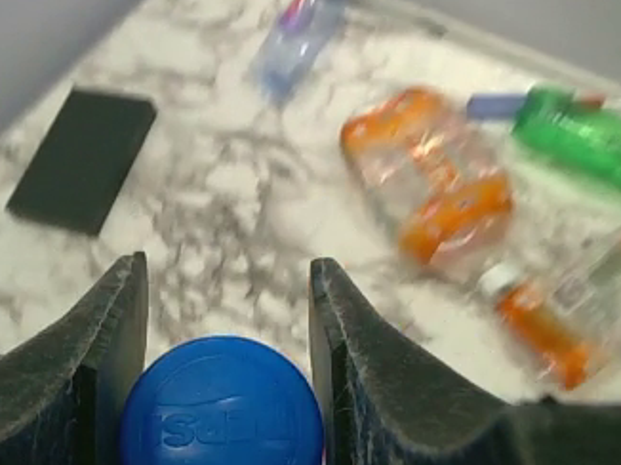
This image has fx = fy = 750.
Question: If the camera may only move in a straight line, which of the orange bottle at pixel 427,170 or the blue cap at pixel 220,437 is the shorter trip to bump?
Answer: The blue cap

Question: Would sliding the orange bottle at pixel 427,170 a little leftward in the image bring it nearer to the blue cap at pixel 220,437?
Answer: Yes

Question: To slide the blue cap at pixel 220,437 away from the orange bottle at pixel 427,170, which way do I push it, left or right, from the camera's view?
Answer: Left

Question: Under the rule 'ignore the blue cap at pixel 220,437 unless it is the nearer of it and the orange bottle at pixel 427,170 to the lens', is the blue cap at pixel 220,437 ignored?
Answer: No

